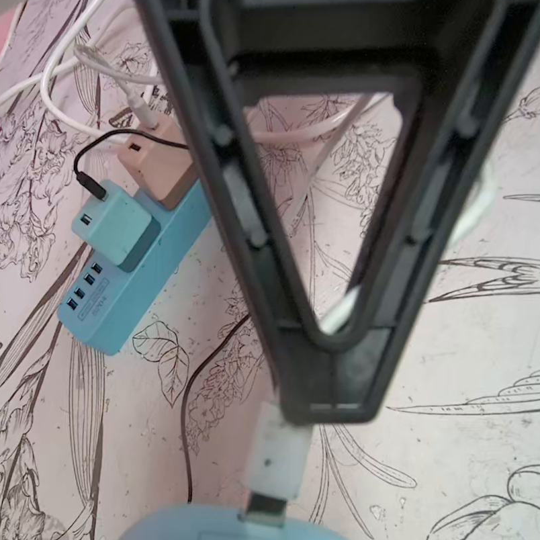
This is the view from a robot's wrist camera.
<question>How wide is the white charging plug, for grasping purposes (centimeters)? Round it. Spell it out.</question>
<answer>one centimetre</answer>
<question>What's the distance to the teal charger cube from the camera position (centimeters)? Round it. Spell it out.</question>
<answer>twenty-nine centimetres</answer>
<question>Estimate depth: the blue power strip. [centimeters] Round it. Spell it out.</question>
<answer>thirty-two centimetres</answer>
